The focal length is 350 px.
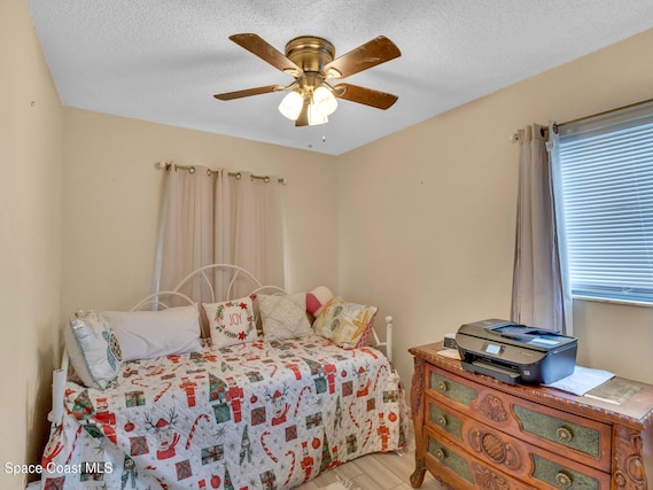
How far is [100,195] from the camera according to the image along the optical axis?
102 inches

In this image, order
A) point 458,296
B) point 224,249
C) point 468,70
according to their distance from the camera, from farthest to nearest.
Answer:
point 224,249 → point 458,296 → point 468,70

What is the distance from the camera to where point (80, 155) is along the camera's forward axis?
8.32 ft

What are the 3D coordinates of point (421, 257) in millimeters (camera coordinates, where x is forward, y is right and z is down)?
(2770, 758, 99)

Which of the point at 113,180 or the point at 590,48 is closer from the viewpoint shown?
the point at 590,48

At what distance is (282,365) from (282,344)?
46cm

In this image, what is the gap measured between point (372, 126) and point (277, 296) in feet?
5.43

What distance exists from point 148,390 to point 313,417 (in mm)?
982

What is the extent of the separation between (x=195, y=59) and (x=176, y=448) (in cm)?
204

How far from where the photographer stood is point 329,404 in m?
2.26

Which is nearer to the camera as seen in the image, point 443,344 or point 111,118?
point 443,344

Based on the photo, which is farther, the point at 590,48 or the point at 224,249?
the point at 224,249

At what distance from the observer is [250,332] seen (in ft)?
9.10

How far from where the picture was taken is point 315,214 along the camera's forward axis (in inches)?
142

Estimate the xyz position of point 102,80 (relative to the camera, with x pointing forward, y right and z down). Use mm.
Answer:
(2098, -1347, -989)

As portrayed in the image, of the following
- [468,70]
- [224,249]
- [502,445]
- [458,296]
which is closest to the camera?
[502,445]

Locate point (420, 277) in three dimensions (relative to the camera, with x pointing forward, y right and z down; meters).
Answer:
(2.78, 0.75, 0.25)

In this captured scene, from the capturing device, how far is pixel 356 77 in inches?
81.0

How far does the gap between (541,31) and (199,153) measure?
250cm

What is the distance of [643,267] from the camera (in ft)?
5.49

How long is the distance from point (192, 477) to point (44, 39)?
2.31 meters

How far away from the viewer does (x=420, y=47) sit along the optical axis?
174 cm

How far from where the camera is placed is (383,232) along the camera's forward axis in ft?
10.3
